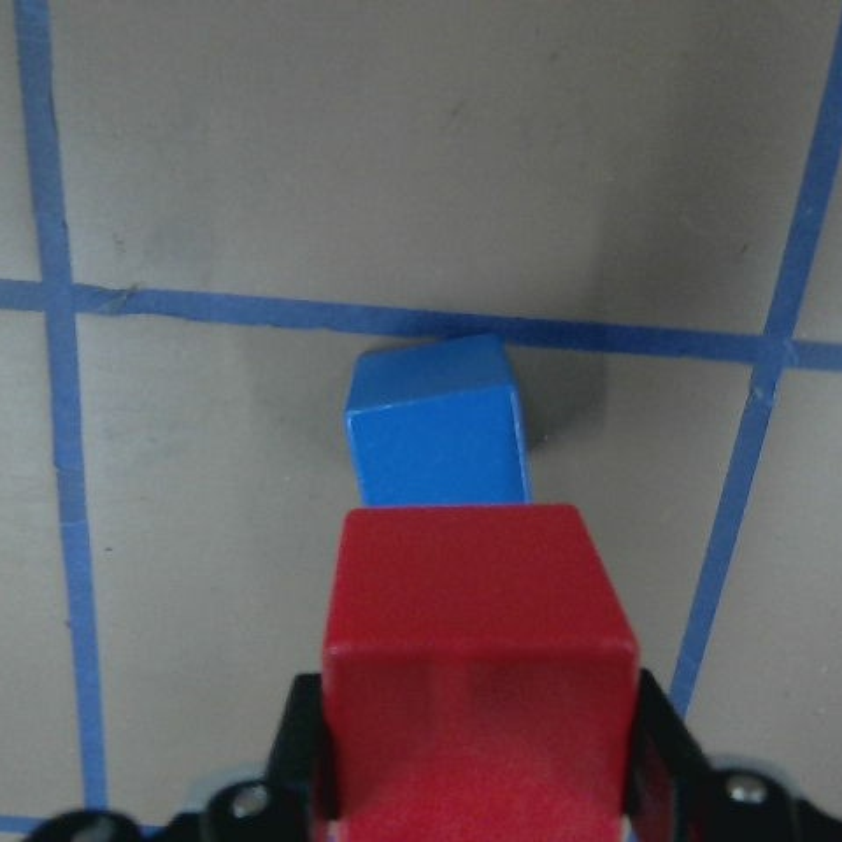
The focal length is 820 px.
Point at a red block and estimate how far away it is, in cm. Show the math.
Location: (479, 692)
Endpoints: (323, 673), (637, 673)
Apparent span = 637 - 323 = 314 px
Actual span: about 4.9 cm
Depth = focal length * actual span / apparent span = 820 * 4.9 / 314 = 12.8 cm
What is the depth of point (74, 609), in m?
0.313
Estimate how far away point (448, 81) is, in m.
0.245
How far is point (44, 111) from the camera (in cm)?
24.8
